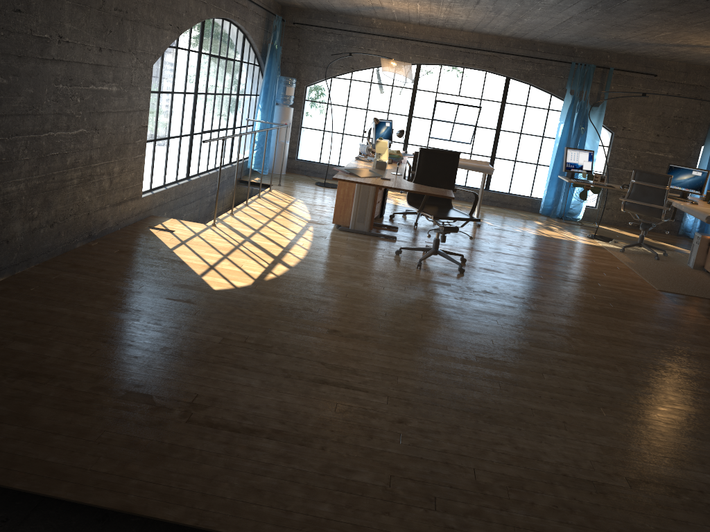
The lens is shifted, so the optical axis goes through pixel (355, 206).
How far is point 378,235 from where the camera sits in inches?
247

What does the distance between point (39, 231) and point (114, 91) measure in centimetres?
125

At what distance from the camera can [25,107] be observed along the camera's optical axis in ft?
11.9

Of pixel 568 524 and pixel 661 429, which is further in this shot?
pixel 661 429

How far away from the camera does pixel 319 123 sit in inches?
992

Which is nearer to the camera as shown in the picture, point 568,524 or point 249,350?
point 568,524

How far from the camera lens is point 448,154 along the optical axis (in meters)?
5.66

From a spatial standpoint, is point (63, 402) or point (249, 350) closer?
point (63, 402)

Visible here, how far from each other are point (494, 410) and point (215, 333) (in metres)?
1.54

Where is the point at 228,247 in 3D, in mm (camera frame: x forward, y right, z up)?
(5080, -1050, -341)

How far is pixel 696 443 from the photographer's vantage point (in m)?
2.97

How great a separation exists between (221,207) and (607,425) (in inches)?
230

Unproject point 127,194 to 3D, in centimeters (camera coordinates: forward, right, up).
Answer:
(518, -192, 10)

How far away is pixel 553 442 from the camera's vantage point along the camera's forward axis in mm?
2787

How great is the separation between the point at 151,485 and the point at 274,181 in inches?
266

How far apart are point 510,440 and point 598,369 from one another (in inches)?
48.5

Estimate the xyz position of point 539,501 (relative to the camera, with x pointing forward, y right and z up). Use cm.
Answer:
(234, 71, -113)

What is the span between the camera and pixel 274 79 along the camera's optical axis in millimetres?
8702

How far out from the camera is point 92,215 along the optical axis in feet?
15.3

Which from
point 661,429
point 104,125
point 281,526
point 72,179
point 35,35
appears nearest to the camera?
point 281,526

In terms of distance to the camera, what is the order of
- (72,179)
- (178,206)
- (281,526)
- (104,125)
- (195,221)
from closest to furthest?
(281,526)
(72,179)
(104,125)
(178,206)
(195,221)

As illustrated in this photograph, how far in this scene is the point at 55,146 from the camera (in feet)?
13.2

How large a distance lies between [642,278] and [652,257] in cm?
127
